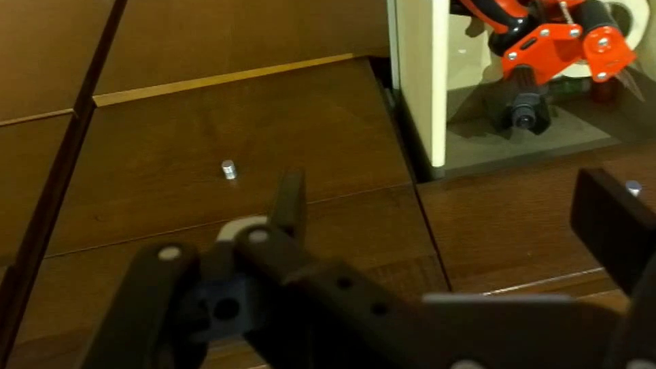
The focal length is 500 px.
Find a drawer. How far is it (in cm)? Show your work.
Position in the image: (302, 118)
Edges: (71, 182), (389, 119)
Apparent span = √((389 - 71)² + (182 - 119)²) = 324 px
Actual span ≈ 34.3 cm
Distance from the camera = focal length · actual span / apparent span = 500 · 34.3 / 324 = 52.9 cm
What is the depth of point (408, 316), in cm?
8.4
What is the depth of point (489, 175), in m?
0.479
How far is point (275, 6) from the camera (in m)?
0.753
